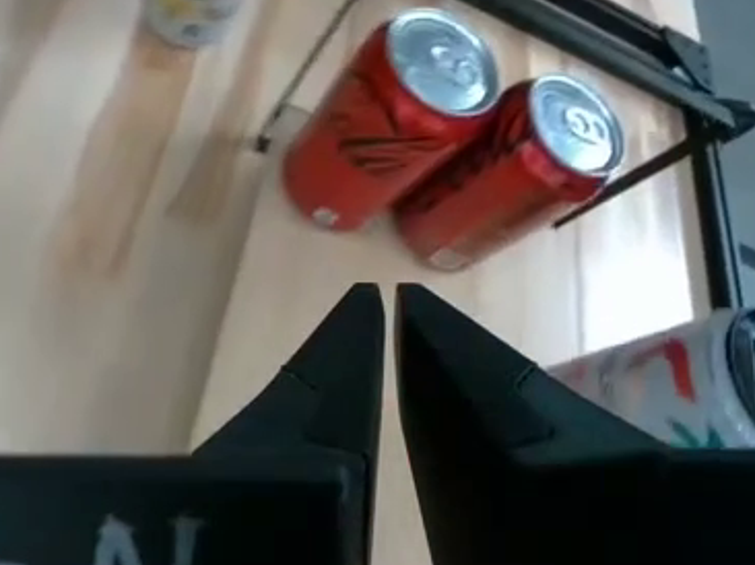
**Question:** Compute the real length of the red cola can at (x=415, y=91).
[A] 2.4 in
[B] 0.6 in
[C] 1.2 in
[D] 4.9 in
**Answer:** [D]

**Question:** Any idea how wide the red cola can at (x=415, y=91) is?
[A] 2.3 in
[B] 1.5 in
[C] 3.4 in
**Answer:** [A]

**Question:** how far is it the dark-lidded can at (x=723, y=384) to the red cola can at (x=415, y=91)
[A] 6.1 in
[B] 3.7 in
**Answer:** [A]

